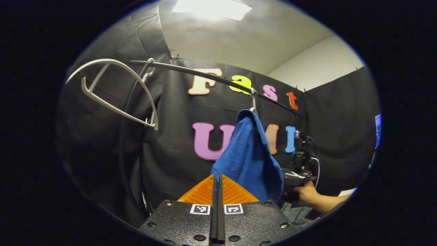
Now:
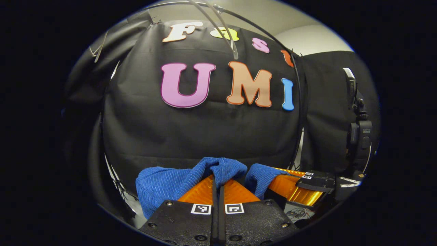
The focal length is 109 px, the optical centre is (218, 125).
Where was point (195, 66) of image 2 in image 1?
[220, 127]
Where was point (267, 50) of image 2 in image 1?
[276, 98]
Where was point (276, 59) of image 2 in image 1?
[282, 106]
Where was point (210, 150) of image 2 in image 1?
hidden
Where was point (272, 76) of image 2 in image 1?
[279, 127]
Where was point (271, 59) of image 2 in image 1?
[279, 107]
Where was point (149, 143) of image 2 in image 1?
[186, 185]
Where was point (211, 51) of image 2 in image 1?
[232, 111]
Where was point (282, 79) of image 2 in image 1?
[286, 127]
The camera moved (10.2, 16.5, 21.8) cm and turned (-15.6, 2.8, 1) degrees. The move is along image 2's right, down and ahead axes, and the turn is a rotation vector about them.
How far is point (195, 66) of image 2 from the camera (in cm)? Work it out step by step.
In image 1: (220, 127)
Lens distortion: too large to triangulate
Estimated depth ~ 50.1 cm
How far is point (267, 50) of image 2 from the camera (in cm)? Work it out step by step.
In image 1: (276, 98)
Lens distortion: too large to triangulate
Estimated depth ~ 66.0 cm
